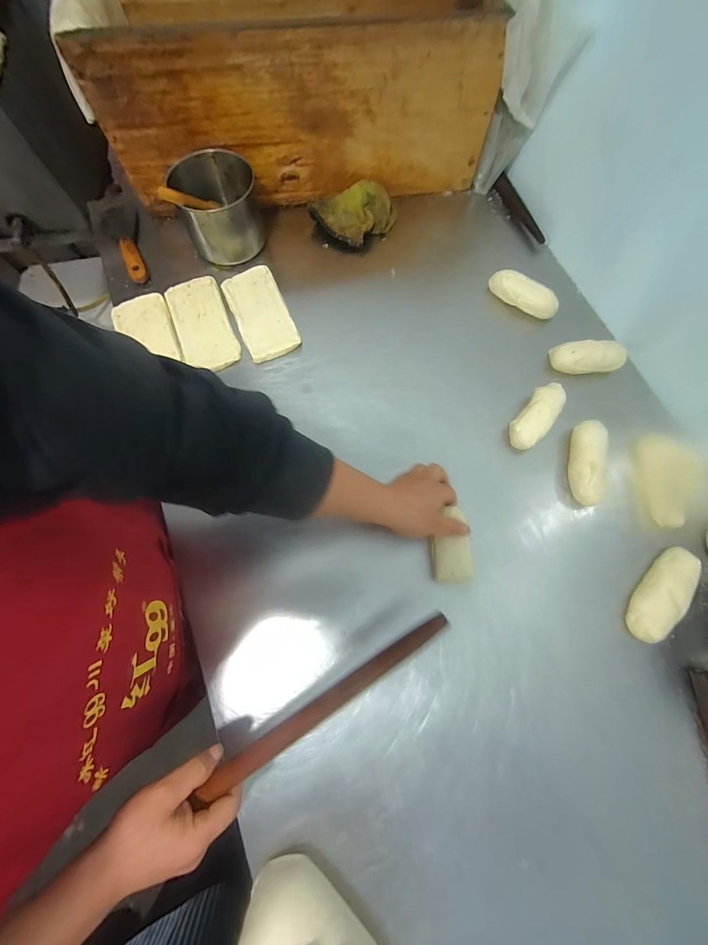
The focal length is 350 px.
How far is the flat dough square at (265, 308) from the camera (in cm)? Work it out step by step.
Endpoints: (240, 272), (279, 358)
Actual size ≈ 16.3 cm
Apparent size = √((279 - 240)² + (358 - 272)²) = 94 px
Distance = focal length · actual size / apparent size = 350 · 16.3 / 94 = 60.7 cm
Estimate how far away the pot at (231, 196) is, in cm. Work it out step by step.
Endpoints: (196, 151), (247, 263)
Actual size ≈ 21.6 cm
Apparent size = √((247 - 196)² + (263 - 151)²) = 123 px
Distance = focal length · actual size / apparent size = 350 · 21.6 / 123 = 61.5 cm
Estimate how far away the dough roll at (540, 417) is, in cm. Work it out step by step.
Endpoints: (561, 385), (513, 448)
Actual size ≈ 12.3 cm
Apparent size = √((561 - 513)² + (448 - 385)²) = 79 px
Distance = focal length · actual size / apparent size = 350 · 12.3 / 79 = 54.5 cm
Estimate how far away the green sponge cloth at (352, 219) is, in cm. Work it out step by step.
Endpoints: (320, 228), (387, 192)
Actual size ≈ 14.4 cm
Apparent size = √((387 - 320)² + (228 - 192)²) = 76 px
Distance = focal length · actual size / apparent size = 350 · 14.4 / 76 = 66.3 cm
